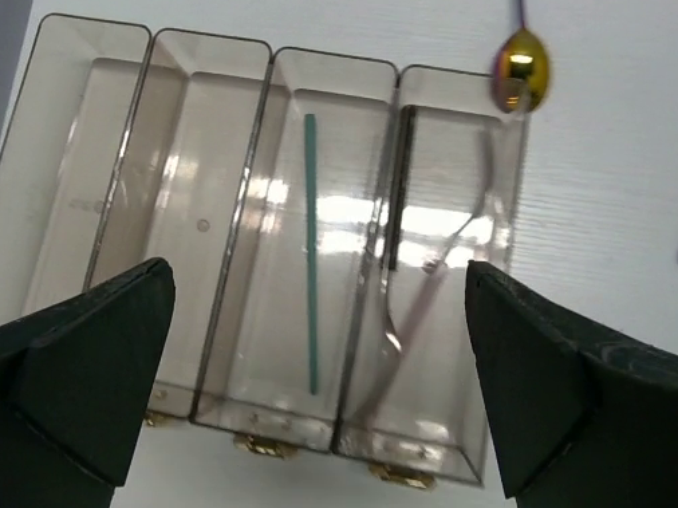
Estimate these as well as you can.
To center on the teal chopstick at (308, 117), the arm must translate left.
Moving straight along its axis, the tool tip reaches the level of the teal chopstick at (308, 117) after 20.9 cm.
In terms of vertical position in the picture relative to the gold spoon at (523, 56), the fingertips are further down.
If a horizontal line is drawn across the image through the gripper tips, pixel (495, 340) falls below it.
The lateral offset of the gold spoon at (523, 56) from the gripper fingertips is 13.1 cm right.
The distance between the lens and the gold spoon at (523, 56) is 35.5 cm.
